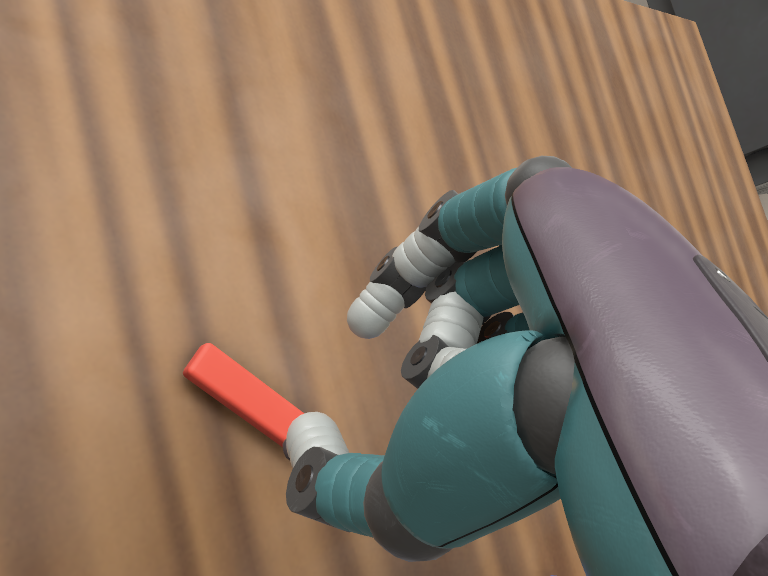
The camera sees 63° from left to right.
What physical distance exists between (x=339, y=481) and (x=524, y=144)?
0.973 feet

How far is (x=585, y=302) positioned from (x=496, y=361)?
17 millimetres

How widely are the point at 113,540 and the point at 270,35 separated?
0.716ft

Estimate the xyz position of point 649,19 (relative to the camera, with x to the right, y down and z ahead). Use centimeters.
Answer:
(23.7, -23.9, 55.9)

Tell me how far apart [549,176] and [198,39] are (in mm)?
193

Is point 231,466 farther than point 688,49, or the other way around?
point 688,49

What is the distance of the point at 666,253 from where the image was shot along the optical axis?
4.07 inches

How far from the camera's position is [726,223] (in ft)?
1.78

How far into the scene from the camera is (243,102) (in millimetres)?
269

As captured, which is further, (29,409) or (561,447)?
(29,409)

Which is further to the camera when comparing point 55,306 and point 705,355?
point 55,306

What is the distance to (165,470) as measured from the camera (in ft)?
0.69

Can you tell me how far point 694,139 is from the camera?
0.55 m

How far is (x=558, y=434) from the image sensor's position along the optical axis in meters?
0.09

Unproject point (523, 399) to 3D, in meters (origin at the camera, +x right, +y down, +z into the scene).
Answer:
(0.022, 0.017, 0.097)

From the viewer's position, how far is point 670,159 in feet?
1.67

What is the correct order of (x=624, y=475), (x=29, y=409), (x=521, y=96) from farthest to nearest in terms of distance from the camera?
(x=521, y=96) → (x=29, y=409) → (x=624, y=475)

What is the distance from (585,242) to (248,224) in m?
0.17

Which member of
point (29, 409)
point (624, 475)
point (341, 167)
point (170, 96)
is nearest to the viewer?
point (624, 475)

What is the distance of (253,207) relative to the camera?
25.9 centimetres

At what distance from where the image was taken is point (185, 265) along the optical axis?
0.23 m

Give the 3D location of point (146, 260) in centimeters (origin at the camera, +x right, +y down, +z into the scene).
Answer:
(-8.5, -1.0, 22.6)

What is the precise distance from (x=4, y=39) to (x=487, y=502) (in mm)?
221
